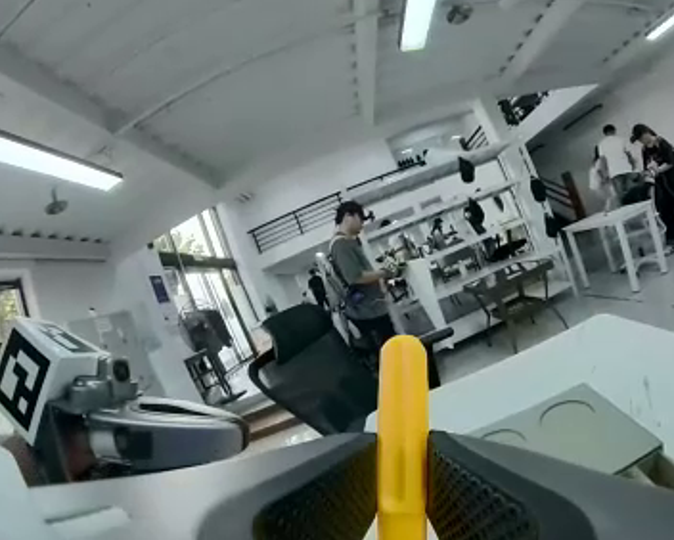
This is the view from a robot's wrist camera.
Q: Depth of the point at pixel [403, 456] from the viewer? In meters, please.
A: 0.09 m
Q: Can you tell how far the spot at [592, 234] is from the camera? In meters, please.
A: 3.75 m
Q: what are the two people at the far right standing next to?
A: a white table
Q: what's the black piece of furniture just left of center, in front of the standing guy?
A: an office chair
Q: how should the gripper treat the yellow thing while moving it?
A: keep a steady, gentle grip
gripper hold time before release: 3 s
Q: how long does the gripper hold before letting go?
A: It holds for 3 s before release.
